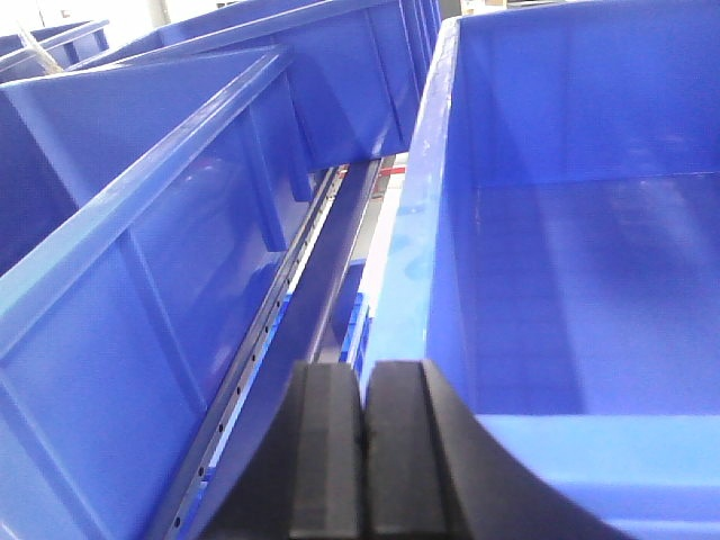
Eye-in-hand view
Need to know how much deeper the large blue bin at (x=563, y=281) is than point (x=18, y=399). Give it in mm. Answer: 212 millimetres
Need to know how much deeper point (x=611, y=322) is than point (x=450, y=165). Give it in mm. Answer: 98 millimetres
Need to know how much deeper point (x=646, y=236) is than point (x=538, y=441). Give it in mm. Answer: 358 millimetres
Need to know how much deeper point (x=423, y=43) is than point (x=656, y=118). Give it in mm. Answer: 98 millimetres
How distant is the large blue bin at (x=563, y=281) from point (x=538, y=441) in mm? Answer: 350 millimetres
